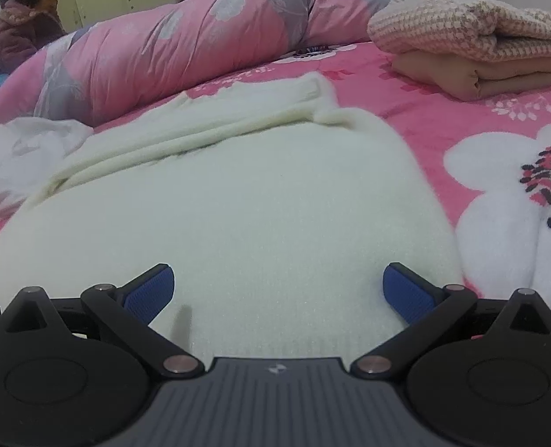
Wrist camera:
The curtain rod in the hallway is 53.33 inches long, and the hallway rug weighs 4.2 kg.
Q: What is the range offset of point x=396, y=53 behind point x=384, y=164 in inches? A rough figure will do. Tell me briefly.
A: About 10 inches.
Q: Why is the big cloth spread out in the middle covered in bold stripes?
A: It isn't striped; the cloth in the middle is a plain pale colour.
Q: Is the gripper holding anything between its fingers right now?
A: No, its fingers are open with nothing gripped between them.
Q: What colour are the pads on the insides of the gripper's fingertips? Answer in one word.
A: Blue
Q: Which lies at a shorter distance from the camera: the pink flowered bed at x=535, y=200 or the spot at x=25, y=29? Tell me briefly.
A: That's the pink flowered bed.
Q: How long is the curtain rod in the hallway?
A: 53.33 inches
